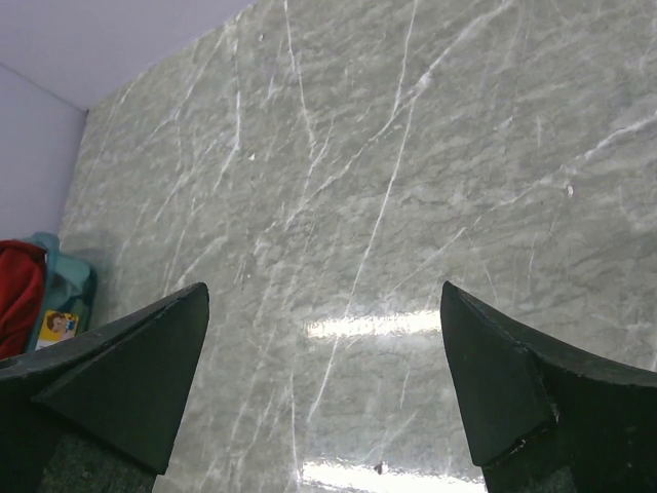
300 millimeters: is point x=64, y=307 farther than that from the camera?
Yes.

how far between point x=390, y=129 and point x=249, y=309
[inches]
9.7 inches.

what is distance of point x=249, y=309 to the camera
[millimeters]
448 millimeters.

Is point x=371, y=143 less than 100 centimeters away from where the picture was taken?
Yes.

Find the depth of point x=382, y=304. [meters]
0.364 meters.

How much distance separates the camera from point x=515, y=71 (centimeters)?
36.0 centimeters.

